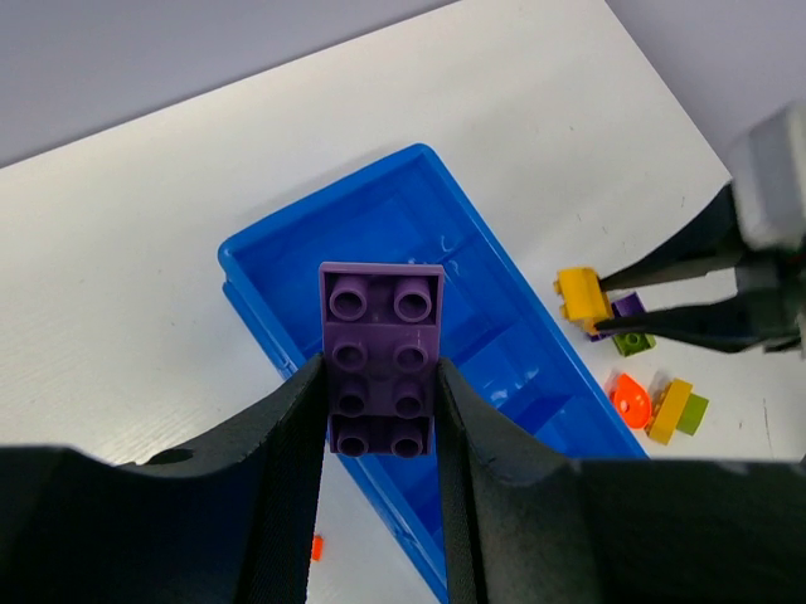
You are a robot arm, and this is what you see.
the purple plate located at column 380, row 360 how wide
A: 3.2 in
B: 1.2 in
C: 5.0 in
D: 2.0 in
B: 1.2 in

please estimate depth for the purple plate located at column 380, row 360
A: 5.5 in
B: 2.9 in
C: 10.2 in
A: 5.5 in

